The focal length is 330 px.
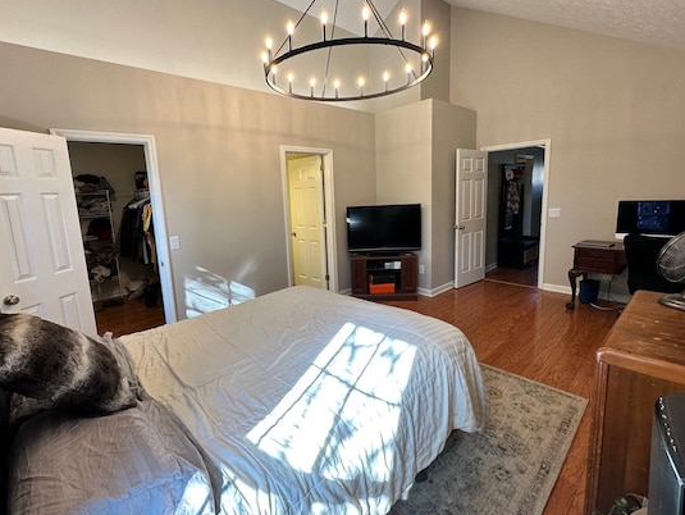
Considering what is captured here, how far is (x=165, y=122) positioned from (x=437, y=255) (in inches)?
138

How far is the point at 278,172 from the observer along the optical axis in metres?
3.68

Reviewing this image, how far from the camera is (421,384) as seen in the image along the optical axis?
1506 millimetres

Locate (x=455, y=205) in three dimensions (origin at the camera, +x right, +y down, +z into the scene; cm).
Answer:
(153, -73, 462)

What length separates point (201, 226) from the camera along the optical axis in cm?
315

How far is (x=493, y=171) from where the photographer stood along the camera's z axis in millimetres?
5644

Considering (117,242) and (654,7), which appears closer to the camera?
(654,7)

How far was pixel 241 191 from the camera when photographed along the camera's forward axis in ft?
11.1

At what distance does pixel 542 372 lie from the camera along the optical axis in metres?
2.68

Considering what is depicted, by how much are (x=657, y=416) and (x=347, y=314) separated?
1425 mm

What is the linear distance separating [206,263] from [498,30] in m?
4.67

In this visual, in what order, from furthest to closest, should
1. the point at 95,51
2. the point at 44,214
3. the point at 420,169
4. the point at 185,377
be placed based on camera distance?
the point at 420,169 → the point at 95,51 → the point at 44,214 → the point at 185,377

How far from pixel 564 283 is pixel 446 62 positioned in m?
3.41

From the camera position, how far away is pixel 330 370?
58.6 inches

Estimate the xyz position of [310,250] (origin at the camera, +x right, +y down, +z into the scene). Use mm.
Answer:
(-464, -112, 4661)

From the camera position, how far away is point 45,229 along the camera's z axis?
6.90ft

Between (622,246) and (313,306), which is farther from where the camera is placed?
(622,246)

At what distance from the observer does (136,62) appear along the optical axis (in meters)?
2.81

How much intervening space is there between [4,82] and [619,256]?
5512mm

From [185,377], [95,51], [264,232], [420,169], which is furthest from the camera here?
[420,169]

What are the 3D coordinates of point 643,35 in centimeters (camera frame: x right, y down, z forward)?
(268, -200, 303)

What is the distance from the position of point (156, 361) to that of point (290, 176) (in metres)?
3.52

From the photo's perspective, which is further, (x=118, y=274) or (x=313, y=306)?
(x=118, y=274)
